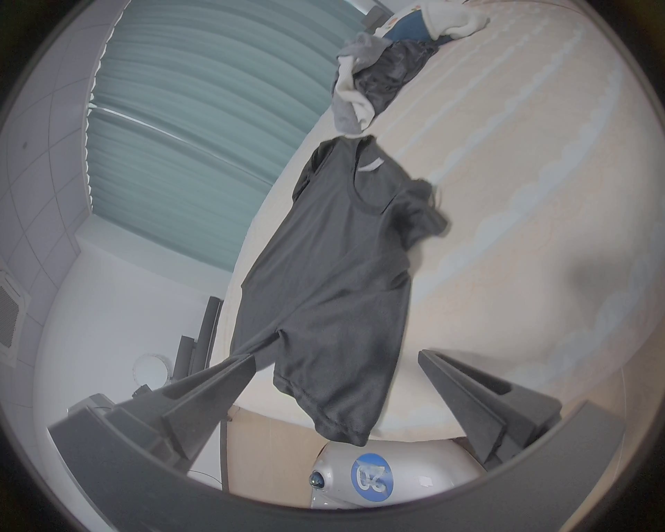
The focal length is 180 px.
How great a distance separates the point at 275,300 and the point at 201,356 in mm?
2262

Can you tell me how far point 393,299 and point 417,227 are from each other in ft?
0.190

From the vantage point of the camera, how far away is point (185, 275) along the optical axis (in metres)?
2.034

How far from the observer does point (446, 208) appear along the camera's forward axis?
0.385ft

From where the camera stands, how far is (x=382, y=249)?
13.3cm

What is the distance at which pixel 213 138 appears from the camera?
119.4cm

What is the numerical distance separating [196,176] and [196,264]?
1.308 meters

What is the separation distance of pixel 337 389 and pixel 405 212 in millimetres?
155

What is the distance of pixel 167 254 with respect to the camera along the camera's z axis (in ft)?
6.388

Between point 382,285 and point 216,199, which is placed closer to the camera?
point 382,285

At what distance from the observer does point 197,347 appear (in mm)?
1741

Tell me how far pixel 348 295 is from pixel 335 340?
0.141 feet

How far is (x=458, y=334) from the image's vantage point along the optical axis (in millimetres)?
85

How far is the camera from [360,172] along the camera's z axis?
238mm

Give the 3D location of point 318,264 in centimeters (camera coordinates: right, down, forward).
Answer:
(-1.8, -0.3, 23.7)

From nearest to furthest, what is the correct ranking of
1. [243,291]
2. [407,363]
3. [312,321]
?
[407,363], [312,321], [243,291]

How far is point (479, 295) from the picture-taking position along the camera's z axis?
0.270 ft

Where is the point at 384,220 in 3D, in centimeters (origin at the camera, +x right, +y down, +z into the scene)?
(4.1, -3.6, 13.5)

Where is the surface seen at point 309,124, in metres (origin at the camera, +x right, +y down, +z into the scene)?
(-0.192, -1.202, 1.274)

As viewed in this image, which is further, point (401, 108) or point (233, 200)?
point (233, 200)

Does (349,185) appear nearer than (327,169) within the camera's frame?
Yes

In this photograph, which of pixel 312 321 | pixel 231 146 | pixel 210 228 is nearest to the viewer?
pixel 312 321

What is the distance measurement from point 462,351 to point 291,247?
0.315 m
